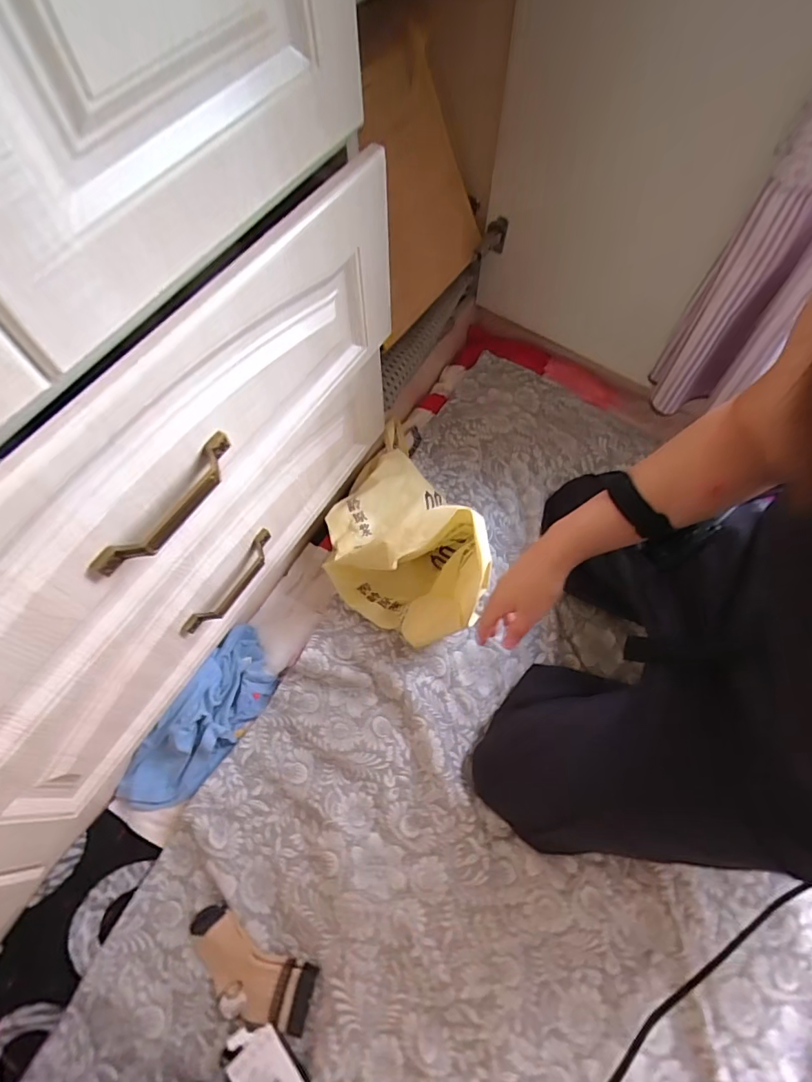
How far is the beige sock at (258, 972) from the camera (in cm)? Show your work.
Endpoints: (189, 931), (309, 1012)
Actual size ≈ 16.8 cm
Size in the image = √((309 − 189)² + (1012 − 931)²) = 145 px
Focal length ≈ 500 px
Depth = focal length × actual size / size in the image = 500 × 16.8 / 145 = 57.9 cm
